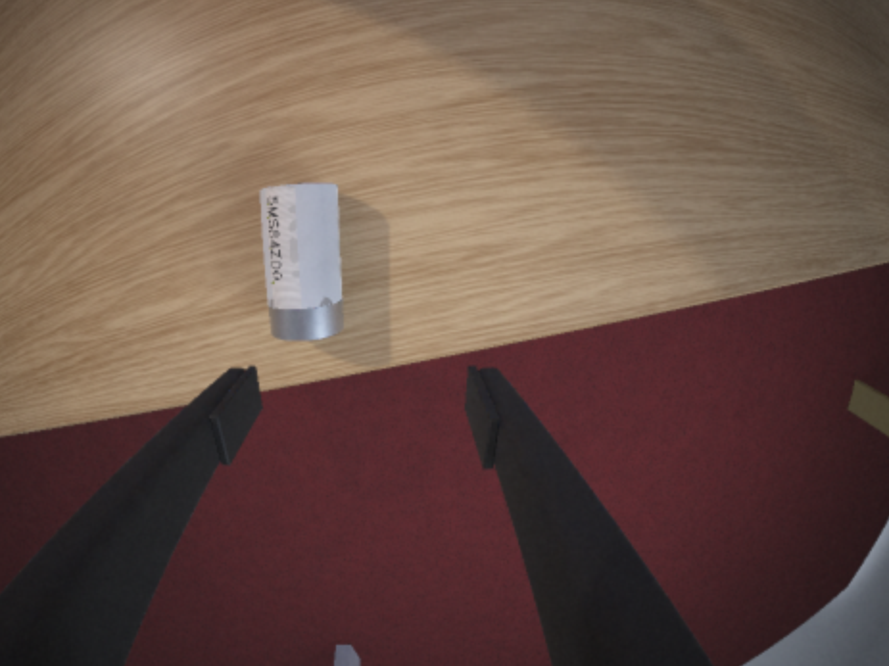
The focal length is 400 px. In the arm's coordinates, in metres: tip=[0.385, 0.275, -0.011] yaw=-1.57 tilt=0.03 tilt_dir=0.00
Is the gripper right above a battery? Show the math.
Battery: at (302, 260)
Where the gripper would land: (370, 338)
Error right in the picture: about -0.019 m
Error up in the picture: about 0.033 m
Picture right, in the arm's axes = (cos(yaw), sin(yaw)) = (cos(-1.57), sin(-1.57)) = (0.001, -1.000)
Picture up, in the arm's axes = (-sin(yaw), cos(yaw)) = (1.000, 0.001)
Move = error right * picture right + error up * picture up = -0.019 * (0.001, -1.000) + 0.033 * (1.000, 0.001) = (0.033, 0.019) m
Goal = tip + move = (0.385, 0.275) + (0.033, 0.019) = (0.418, 0.294) m
Length of the move = sqrt(0.033^2 + 0.019^2) = 0.038 m
Lined up (within 0.02 m)? 0.038 >= 0.02, so no
